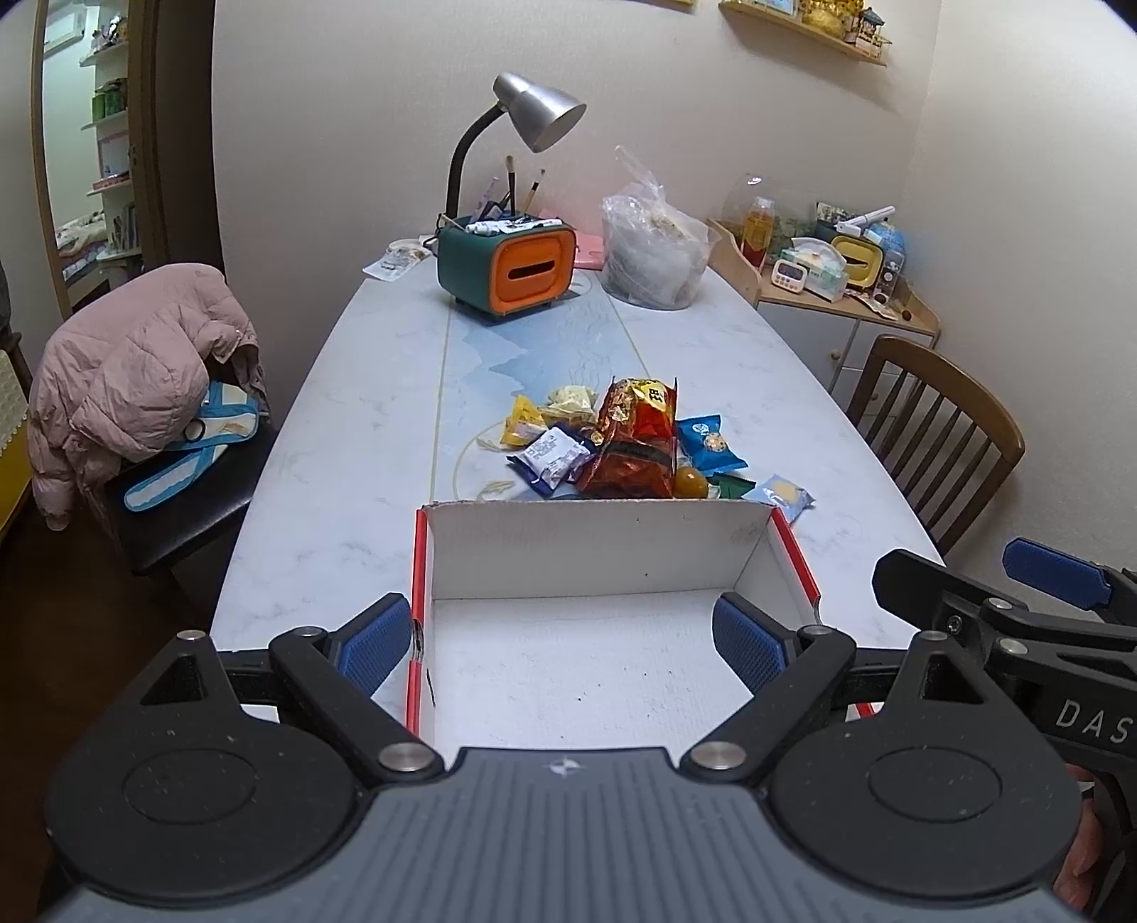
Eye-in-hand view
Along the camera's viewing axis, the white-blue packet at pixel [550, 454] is 57cm out.
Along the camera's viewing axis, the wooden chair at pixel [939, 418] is 103cm out.
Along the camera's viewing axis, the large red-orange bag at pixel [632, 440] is 54cm out.
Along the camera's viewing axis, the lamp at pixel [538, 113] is 80cm out.
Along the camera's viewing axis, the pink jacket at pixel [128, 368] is 77cm out.
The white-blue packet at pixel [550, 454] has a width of 7cm.
